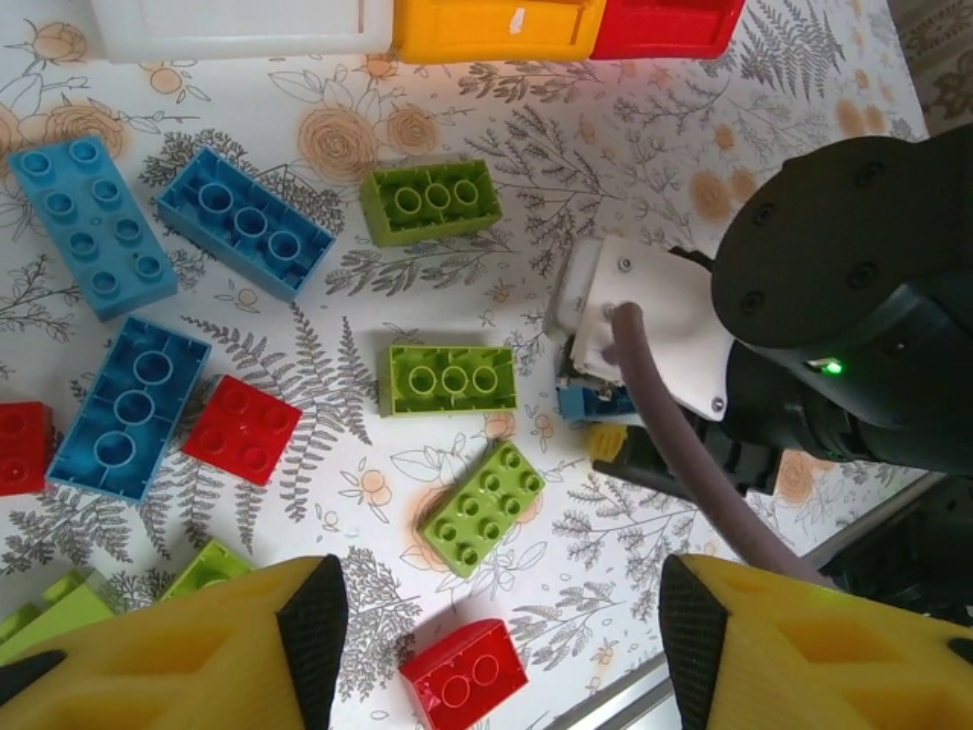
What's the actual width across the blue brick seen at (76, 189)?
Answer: About 3.1 centimetres
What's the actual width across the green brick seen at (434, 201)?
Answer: About 3.6 centimetres
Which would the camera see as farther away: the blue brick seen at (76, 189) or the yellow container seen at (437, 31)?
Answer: The yellow container
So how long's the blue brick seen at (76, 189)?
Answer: About 6.6 centimetres
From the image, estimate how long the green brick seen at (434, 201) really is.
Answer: About 6.8 centimetres
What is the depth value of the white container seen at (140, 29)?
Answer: About 22.4 centimetres
